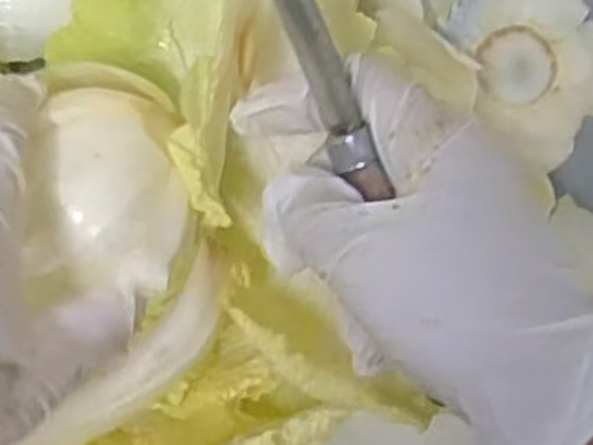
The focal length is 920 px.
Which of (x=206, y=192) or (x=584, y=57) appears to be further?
(x=584, y=57)

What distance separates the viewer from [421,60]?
1.103 feet

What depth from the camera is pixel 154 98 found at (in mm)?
334

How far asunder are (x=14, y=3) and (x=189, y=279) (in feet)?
0.453

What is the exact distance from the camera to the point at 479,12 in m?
0.370

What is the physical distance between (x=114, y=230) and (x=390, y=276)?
0.097 m

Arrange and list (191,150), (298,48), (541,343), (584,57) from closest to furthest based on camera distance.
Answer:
(541,343)
(298,48)
(191,150)
(584,57)

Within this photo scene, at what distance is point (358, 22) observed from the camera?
1.092 ft

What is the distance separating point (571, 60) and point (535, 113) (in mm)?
26

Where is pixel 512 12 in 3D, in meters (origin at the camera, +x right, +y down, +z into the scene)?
(0.087, -0.084, 0.367)

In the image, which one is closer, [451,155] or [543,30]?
[451,155]

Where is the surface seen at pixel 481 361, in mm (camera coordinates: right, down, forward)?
(51, 38, 250)

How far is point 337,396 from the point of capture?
311 millimetres

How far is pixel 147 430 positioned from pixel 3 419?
0.117m

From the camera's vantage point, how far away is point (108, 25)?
35.5 centimetres

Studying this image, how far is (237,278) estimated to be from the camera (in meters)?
0.338

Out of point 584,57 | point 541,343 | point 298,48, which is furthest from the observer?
point 584,57

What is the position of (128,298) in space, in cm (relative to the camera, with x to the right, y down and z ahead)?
(-5.5, 2.5, 30.4)

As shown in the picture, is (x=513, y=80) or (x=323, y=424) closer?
(x=323, y=424)

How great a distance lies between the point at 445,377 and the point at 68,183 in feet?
0.446

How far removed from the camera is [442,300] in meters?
0.255

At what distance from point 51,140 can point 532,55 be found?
19.0cm

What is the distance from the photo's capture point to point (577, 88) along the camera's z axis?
36.7 cm
